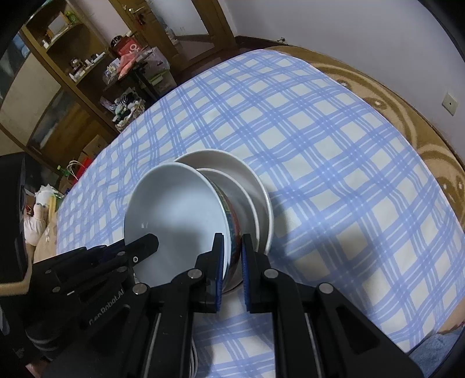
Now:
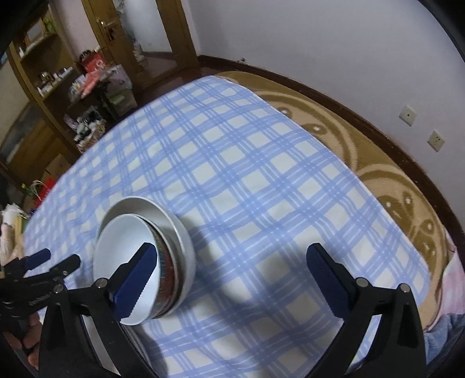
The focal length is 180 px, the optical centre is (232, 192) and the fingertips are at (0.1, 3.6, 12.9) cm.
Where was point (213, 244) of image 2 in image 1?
[289, 211]
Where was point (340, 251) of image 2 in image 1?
[411, 226]
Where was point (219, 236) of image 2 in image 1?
[297, 203]
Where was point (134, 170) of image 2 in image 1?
[189, 136]
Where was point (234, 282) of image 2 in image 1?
[312, 254]
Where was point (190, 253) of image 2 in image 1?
[270, 218]
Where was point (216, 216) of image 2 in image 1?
[290, 182]
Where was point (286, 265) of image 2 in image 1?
[364, 238]
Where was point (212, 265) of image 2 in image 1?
[288, 235]
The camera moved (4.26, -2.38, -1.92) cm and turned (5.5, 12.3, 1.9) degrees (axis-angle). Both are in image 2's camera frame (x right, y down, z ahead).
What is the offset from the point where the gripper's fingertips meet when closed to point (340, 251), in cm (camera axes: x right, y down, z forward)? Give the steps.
Same point in image 1: (411, 226)
Lens distortion: too large to triangulate
Estimated depth ~ 17.3 cm
Right of the camera ~ 12.6 cm
Down from the camera ~ 6.8 cm
From the fingertips = (right, down, depth) - fingertips = (12.6, 6.8, 17.3) - (0.1, 3.6, 12.9) = (12.5, 3.2, 4.4) cm
Between the fingers? no
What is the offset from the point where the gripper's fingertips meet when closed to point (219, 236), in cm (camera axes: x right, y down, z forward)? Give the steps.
Same point in image 1: (297, 203)
Lens distortion: small
Corrected for the turn = (297, 203) rotated by (-5.5, -12.3, -1.9) degrees = (257, 218)
Disparity in x = 257 - 219 = 38 px
Pixels from centre = 257 - 232 = 25 px
Depth = (focal length * move right - pixels from centre * move ahead) / disparity = (180 * 4.26 - 25 * (-1.92)) / 38 = (766.8 - (-48)) / 38 = 814.8 / 38 = 21.4 cm
Right of the camera = (x - centre x) * depth / focal length = (219 - 232) * 21.4 / 180 = -1.5 cm
Down from the camera = (y - centre y) * depth / focal length = (236 - 192) * 21.4 / 180 = 5.2 cm
From the fingertips = (right, down, depth) - fingertips = (-1.5, 5.2, 21.4) - (0.1, 3.6, 12.9) = (-1.6, 1.6, 8.5) cm
Between the fingers? no
